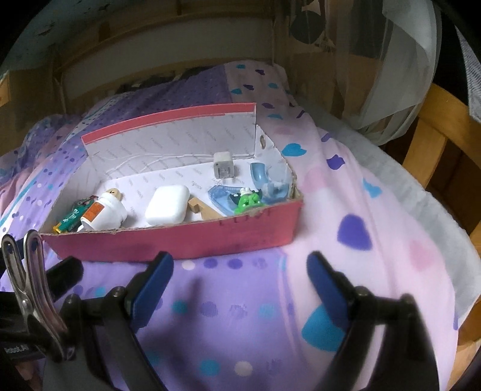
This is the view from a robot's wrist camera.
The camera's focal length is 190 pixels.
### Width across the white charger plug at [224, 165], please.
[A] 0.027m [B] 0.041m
[A]

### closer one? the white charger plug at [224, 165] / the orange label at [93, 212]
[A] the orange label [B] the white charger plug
[A]

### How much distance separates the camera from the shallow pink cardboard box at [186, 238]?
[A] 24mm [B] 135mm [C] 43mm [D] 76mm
[B]

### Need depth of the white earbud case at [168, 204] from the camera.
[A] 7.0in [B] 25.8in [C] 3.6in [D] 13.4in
[A]

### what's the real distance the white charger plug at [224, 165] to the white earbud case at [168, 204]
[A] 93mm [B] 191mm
[A]

